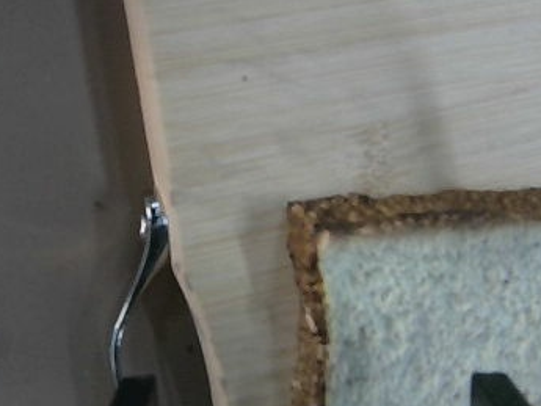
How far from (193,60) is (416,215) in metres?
0.061

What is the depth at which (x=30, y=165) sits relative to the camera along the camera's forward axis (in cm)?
16.2

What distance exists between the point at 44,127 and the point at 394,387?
101mm

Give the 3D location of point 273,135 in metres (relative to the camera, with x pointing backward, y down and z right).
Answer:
(-0.161, -0.015, 0.001)

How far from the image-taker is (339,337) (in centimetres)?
16.8

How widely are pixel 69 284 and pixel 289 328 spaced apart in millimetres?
53

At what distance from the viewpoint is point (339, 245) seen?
0.524ft

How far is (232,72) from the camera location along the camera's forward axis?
154 millimetres

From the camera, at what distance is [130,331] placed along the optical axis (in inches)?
7.15

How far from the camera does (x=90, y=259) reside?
0.567 ft

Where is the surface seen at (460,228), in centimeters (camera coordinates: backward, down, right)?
(-16.8, 0.6, 4.3)

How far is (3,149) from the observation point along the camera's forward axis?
159 millimetres

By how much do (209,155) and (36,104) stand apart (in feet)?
0.130

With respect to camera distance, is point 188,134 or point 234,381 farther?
point 234,381

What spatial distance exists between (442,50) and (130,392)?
10.0 centimetres

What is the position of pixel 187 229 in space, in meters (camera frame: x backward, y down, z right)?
(-0.163, 0.006, -0.019)

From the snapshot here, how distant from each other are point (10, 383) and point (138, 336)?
3.2cm

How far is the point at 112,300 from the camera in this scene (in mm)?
178

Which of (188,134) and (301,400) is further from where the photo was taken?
(301,400)

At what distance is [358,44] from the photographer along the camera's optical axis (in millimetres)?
160

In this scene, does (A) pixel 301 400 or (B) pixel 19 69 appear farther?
(A) pixel 301 400
